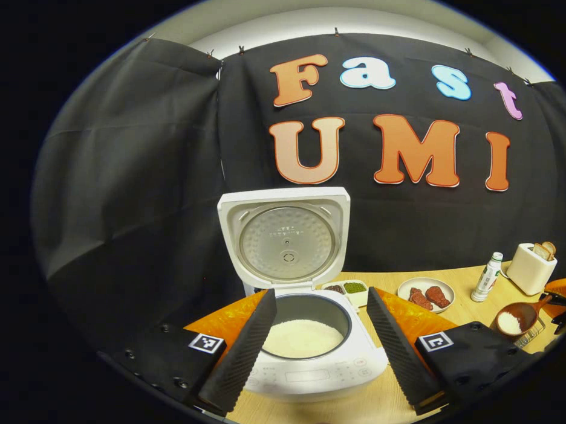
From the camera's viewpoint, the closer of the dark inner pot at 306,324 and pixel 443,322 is pixel 443,322.
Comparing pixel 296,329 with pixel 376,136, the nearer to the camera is pixel 296,329.
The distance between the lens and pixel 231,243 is 376 millimetres.
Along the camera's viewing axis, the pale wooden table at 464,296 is 380 millimetres out.
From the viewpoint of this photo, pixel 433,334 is 52 millimetres away.
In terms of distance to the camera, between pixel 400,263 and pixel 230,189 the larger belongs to pixel 230,189.
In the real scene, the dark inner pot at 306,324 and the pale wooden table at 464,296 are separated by 561 millimetres, point to point.
